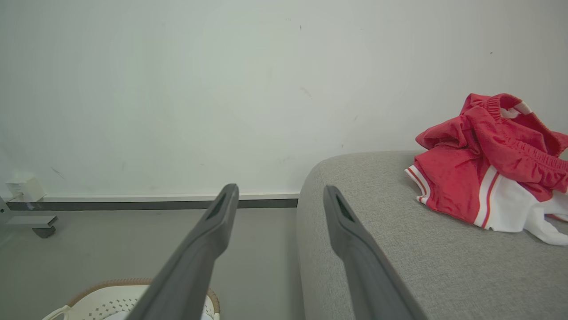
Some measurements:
Can you tell how far point column 151, row 29 is from the camera?
21.9 in.
how far away is point column 98, row 182 from the camera in this shot
31.3 in.
Is it point column 167, row 194 or point column 55, row 27 that's closer to the camera?
Point column 55, row 27.
Looking at this photo, what's the depth of point column 82, row 50?
22.6 in.
Tell me how far into the scene point column 132, row 193 sits, measured from the camera.
32.4 in.
how far away is point column 151, row 29 from point column 82, row 50
8.6 in.
Give the 3D distance separating point column 132, row 193 and point column 167, row 194.
5.3 in.
